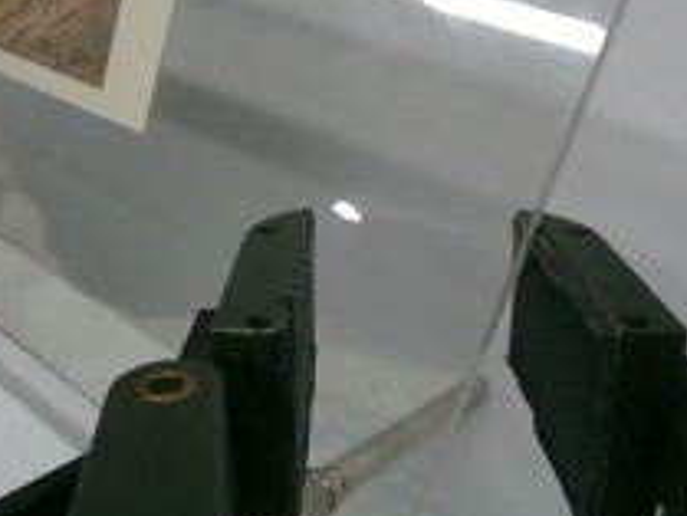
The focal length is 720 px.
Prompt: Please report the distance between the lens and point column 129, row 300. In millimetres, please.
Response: 198 mm

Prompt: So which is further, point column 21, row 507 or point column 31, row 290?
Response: point column 31, row 290

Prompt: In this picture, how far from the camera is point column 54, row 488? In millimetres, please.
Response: 66 mm

